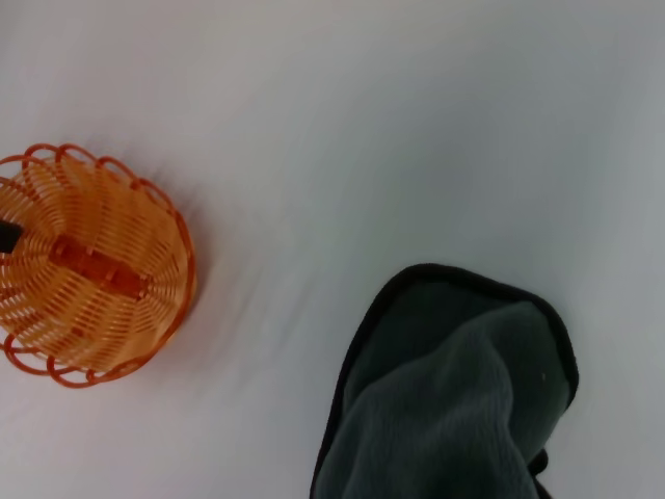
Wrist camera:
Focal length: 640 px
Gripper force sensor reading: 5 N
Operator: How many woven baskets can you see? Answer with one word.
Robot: One
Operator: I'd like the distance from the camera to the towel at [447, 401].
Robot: Around 26.6 cm.
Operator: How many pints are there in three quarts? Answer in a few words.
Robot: Six pints
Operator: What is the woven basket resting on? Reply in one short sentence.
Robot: The basket is on a plain white surface.
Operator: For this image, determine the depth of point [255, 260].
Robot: Estimated at 36.7 cm.
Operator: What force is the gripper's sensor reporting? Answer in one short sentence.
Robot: The gripper's force sensor reads 5 N.
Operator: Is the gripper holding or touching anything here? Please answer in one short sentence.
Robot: It appears to be touching or holding a dark grey cloth with black edging.
